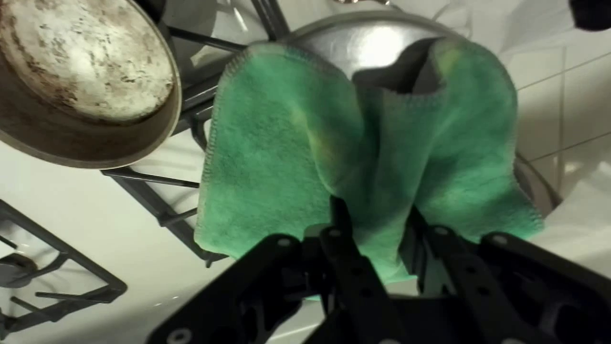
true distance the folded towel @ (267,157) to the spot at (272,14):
21.6 cm.
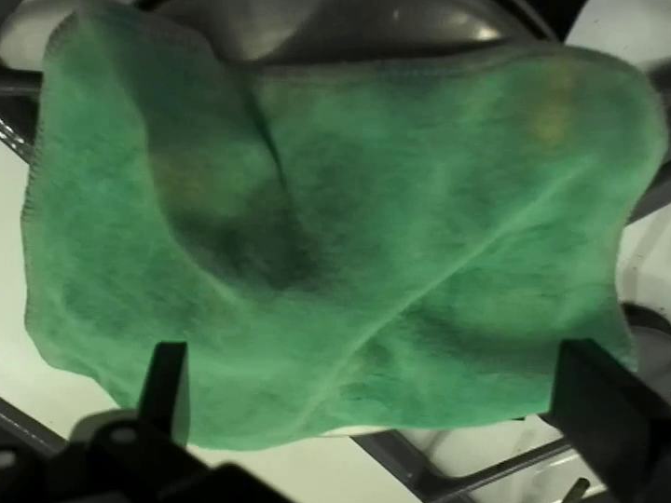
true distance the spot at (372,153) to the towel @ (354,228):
1.8 cm.
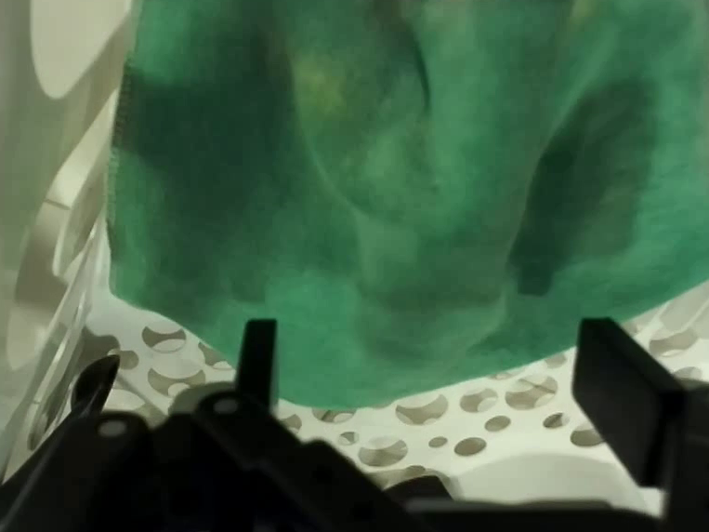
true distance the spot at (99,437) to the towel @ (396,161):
10.9 cm.
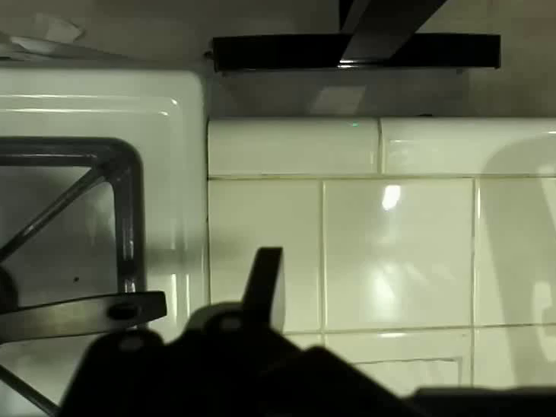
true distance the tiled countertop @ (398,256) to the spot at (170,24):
104.9 cm.
